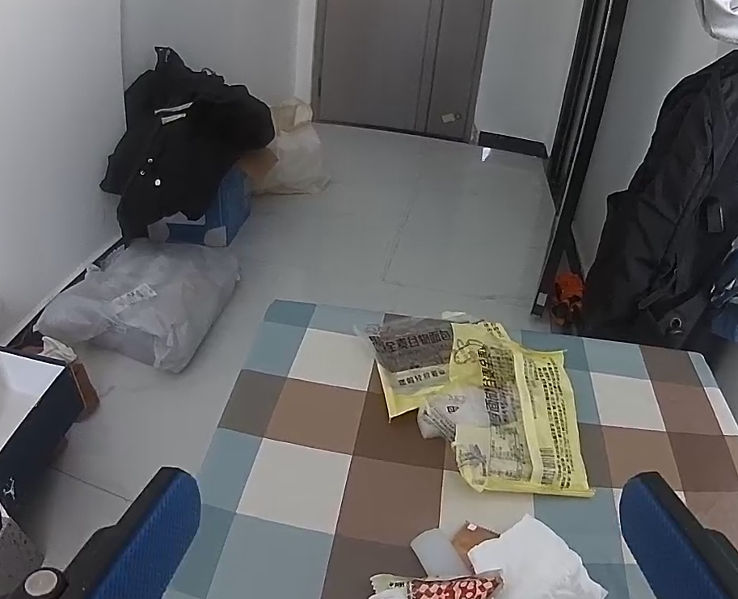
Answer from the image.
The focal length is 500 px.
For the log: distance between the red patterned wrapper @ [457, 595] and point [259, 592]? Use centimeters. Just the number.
11
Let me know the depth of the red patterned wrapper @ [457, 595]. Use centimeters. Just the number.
23
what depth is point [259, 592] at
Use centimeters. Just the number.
24
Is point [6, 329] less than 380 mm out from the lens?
No
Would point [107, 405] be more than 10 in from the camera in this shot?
Yes
